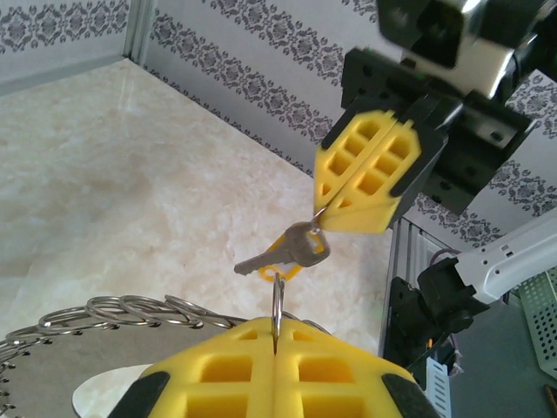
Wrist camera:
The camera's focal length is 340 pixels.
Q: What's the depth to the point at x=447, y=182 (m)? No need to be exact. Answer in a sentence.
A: I'd say 0.20 meters.
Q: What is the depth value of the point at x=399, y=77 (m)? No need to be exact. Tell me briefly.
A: About 0.18 meters from the camera.
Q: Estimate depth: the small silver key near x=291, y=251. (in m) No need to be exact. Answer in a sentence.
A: The camera is 0.18 meters from the small silver key near x=291, y=251.
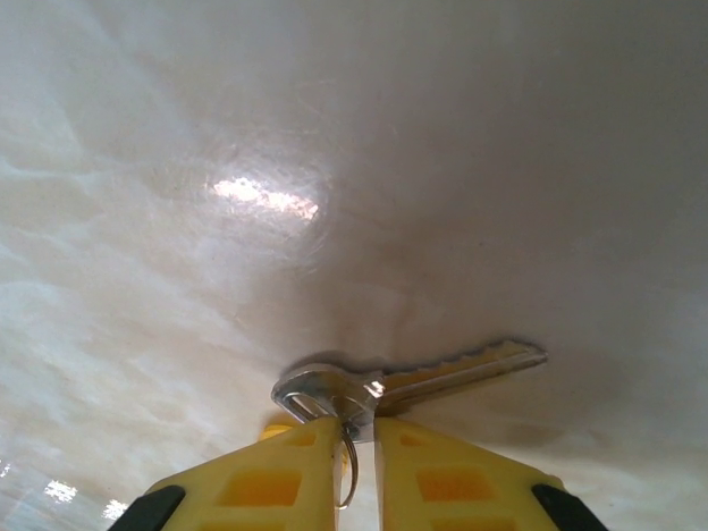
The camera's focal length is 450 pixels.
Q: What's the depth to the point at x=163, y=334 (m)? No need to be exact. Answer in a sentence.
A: I'd say 0.10 meters.
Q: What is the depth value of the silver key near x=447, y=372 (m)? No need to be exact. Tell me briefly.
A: About 0.08 meters from the camera.
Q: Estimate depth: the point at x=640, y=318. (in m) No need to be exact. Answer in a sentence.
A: The camera is 0.06 meters from the point at x=640, y=318.
